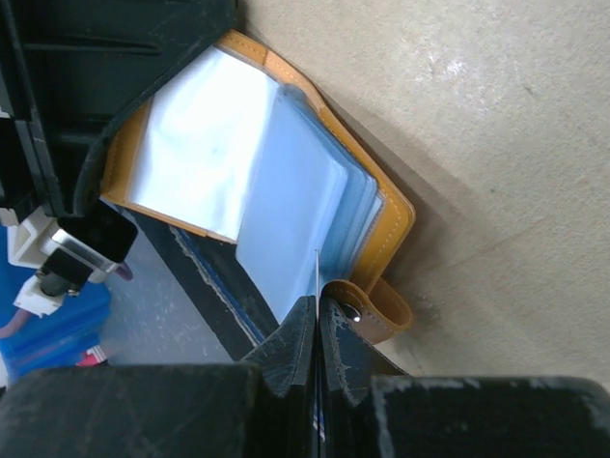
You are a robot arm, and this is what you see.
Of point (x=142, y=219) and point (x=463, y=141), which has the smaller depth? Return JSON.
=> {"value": "point (x=463, y=141)"}
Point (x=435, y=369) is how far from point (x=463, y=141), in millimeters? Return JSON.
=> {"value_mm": 98}
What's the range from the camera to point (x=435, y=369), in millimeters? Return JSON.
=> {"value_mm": 174}
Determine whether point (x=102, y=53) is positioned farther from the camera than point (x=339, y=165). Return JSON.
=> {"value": true}
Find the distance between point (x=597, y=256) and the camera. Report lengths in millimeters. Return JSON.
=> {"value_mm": 114}
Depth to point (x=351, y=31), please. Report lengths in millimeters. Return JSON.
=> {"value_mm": 149}
